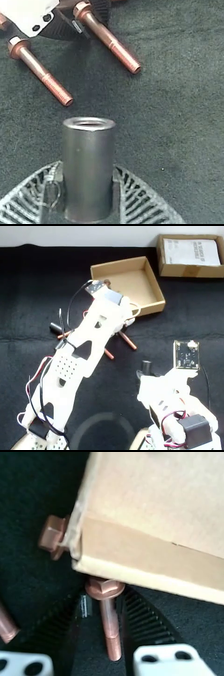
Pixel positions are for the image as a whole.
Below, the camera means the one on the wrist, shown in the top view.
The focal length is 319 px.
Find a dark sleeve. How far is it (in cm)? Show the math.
Position in the image: (88, 168)
Edge pixels: (63, 170), (113, 170)
Apparent span = 113 - 63 = 50 px
Actual span ≈ 1.9 cm
Distance = focal length × actual span / apparent span = 319 × 1.9 / 50 = 12.1 cm
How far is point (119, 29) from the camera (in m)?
0.270
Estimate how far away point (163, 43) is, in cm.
25.6
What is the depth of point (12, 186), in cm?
25.8
